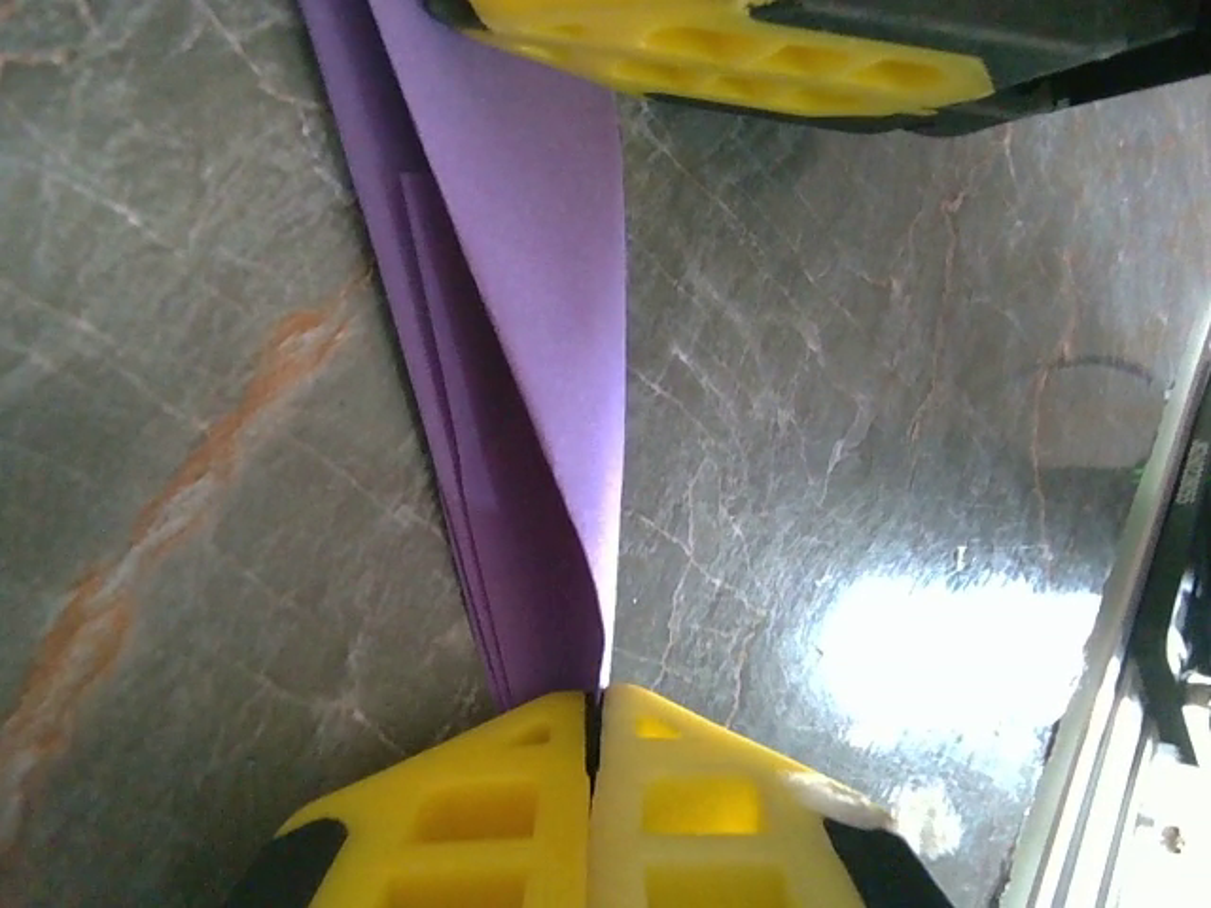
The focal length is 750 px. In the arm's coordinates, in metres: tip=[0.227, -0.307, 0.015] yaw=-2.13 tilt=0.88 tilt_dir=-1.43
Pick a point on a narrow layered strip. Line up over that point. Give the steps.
Narrow layered strip: at (508, 303)
Going straight down, the gripper lands at: (576, 721)
Gap right in the image ~ -0.014 m
Gap up in the image ~ 0.053 m
Image right, in the arm's axes = (cos(yaw), sin(yaw)) = (cos(-2.13), sin(-2.13)) = (-0.531, -0.848)
Image up, in the arm's axes = (-sin(yaw), cos(yaw)) = (0.848, -0.531)
Move = gap right * image right + gap up * image up = -0.014 * (-0.531, -0.848) + 0.053 * (0.848, -0.531) = (0.052, -0.016) m
Goal = tip + move = (0.227, -0.307) + (0.052, -0.016) = (0.279, -0.323) m
Length of the move = sqrt(0.052**2 + (-0.016)**2) = 0.054 m
Lined up already (within 0.02 m)? 0.054 >= 0.02, so no
